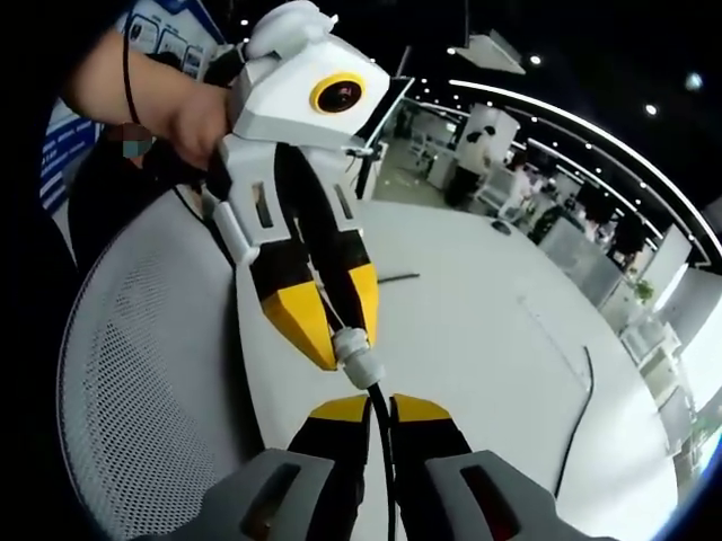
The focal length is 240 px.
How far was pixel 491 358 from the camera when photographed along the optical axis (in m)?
0.343

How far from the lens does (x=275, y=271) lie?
98mm

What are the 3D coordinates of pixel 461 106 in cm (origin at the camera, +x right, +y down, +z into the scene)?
(225.1, -435.5, 448.0)

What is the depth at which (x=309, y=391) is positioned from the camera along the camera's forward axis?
0.234 m

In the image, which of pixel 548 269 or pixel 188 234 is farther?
pixel 548 269

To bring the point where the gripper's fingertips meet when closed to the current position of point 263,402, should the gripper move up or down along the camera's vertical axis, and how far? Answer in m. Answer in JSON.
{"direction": "down", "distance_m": 0.066}

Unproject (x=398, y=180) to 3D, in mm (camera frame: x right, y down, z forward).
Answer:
(443, -1640, 3671)

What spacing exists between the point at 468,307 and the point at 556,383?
0.833ft

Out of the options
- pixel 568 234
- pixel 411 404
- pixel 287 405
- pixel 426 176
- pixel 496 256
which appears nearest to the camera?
pixel 411 404

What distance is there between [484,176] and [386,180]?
151.1 cm

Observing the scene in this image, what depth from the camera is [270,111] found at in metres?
0.084

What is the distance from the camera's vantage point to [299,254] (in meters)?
0.107

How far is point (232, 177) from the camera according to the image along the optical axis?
0.092 metres

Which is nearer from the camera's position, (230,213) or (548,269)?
(230,213)

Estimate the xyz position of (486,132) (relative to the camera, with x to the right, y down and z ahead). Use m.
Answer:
(1.656, -2.139, 2.664)

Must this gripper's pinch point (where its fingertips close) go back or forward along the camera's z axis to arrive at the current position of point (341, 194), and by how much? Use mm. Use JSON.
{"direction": "forward", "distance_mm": 20}

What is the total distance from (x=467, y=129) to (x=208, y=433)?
6.394 metres

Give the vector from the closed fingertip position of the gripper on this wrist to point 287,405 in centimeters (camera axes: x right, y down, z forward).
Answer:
(-9.2, 6.8, 8.8)

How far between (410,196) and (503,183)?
4.423 feet

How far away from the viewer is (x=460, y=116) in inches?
181.18

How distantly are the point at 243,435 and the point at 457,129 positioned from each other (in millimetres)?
6182

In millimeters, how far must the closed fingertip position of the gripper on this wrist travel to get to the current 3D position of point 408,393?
163

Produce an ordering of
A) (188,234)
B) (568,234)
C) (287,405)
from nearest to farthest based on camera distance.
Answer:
(287,405), (188,234), (568,234)

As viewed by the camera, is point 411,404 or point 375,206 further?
point 375,206

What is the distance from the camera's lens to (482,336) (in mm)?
379

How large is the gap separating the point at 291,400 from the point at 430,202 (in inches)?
137.54

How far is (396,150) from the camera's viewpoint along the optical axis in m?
4.725
